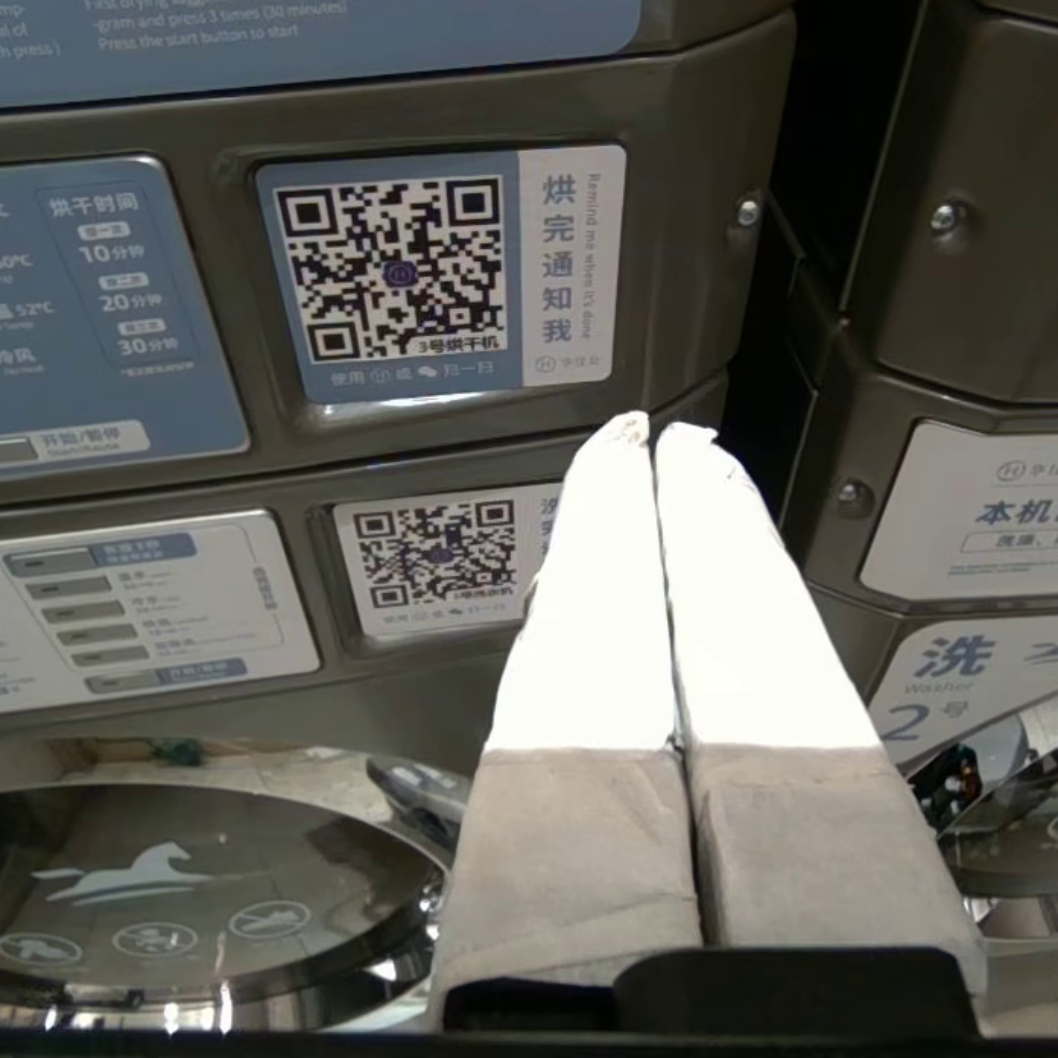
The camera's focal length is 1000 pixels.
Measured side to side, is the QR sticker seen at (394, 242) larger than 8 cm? no
